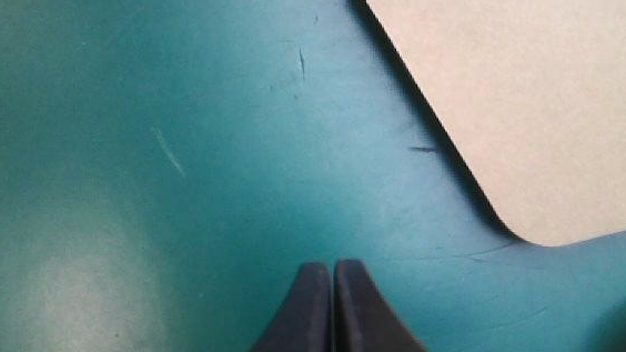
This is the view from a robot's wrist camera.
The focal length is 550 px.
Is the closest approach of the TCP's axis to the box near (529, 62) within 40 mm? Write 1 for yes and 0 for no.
0
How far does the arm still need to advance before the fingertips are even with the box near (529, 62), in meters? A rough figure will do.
About 0.08 m.
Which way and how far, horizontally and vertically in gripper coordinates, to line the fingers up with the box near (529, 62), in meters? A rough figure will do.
0.07 m to the right; 0.04 m up.
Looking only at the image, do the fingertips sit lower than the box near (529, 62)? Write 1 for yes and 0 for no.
1.
